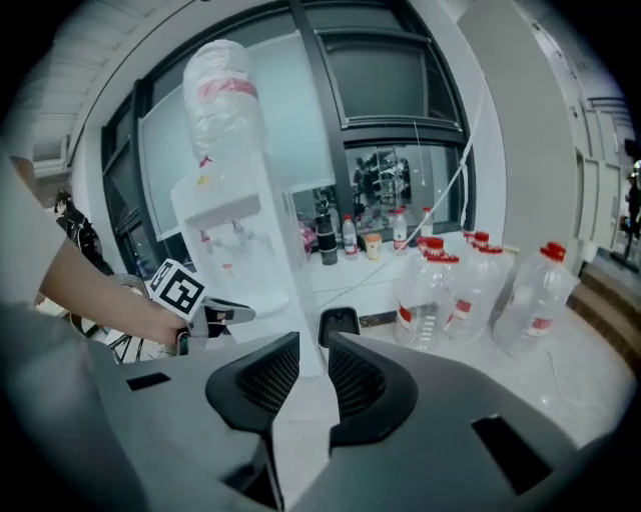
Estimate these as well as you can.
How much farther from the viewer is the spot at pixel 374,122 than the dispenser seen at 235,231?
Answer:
32.4 centimetres.
